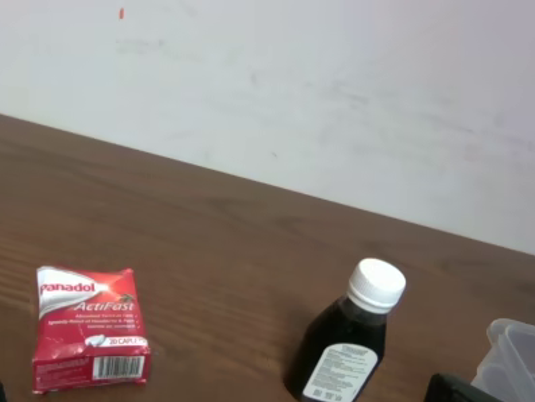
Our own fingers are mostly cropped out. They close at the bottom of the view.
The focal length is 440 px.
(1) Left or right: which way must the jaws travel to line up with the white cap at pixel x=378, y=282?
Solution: right
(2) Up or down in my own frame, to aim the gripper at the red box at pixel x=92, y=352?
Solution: down
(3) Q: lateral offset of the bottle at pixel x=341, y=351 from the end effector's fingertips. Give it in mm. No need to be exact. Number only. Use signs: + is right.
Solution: 86
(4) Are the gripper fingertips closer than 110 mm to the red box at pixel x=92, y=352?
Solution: No
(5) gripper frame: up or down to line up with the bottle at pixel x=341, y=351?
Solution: down
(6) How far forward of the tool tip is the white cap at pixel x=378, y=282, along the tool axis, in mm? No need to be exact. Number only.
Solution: 148
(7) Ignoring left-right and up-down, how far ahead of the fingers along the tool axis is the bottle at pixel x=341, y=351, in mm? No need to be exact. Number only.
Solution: 148
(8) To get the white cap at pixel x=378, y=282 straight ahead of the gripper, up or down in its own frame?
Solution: down
